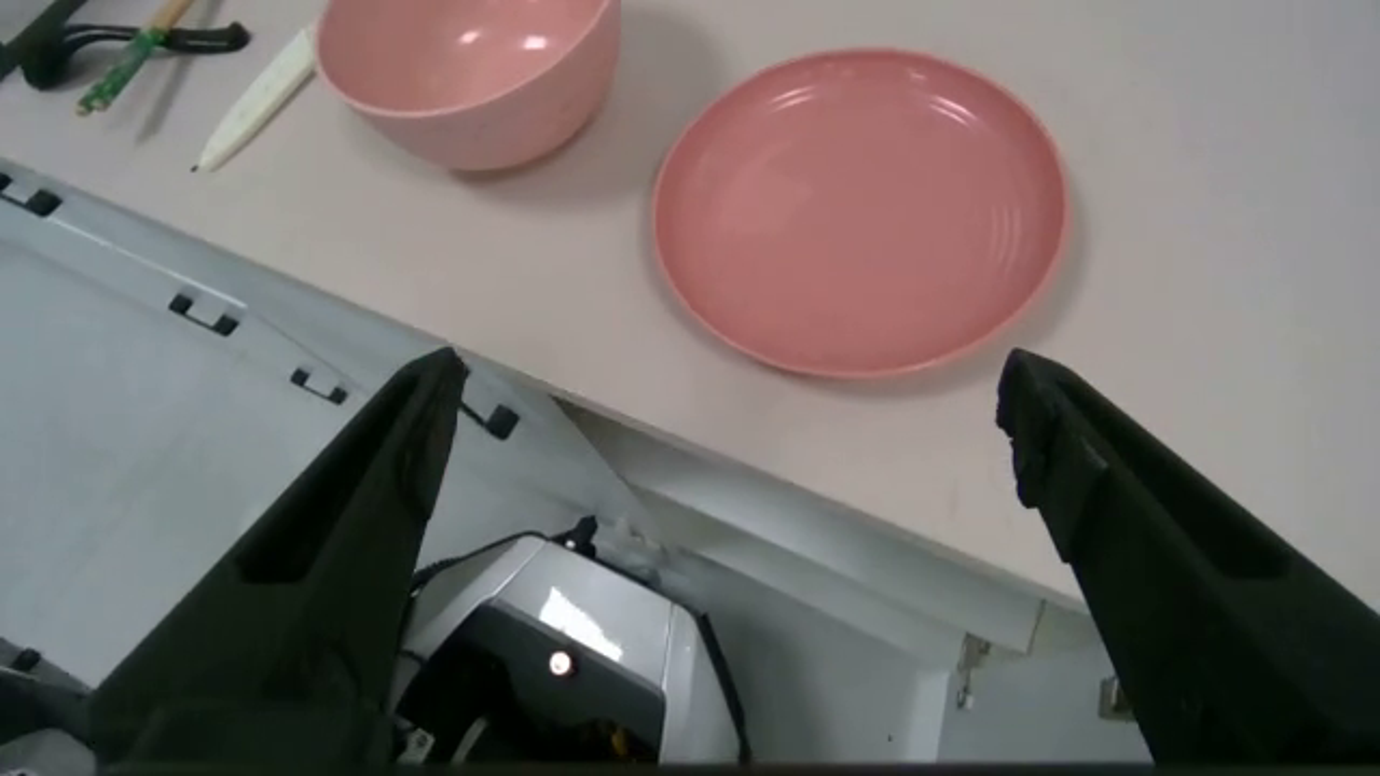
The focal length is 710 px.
Q1. For the bowl seen at (477,76) to come late in a sideways sweep across the picture, which side should the sweep start on, left or right?
A1. right

Q2. Say someone nudges the bowl seen at (477,76) straight toward the middle of the picture. Would it slide left or right?
A2. right

